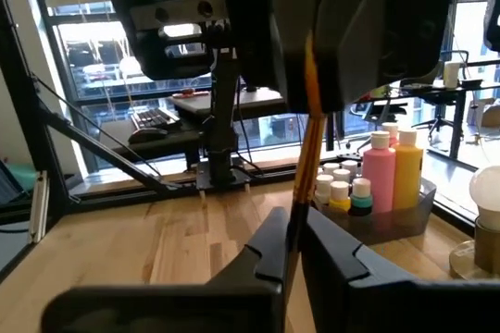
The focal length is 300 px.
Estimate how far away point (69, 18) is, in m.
3.041
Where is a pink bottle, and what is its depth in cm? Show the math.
Location: (379, 156)
Edges: (378, 131), (378, 212)
Apparent span = 212 − 131 = 81 px
True span ≈ 12.8 cm
Distance from the camera = focal length × true span ÷ apparent span = 300 × 12.8 ÷ 81 = 47.4 cm
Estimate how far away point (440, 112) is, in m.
3.536
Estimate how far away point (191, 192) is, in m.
0.706
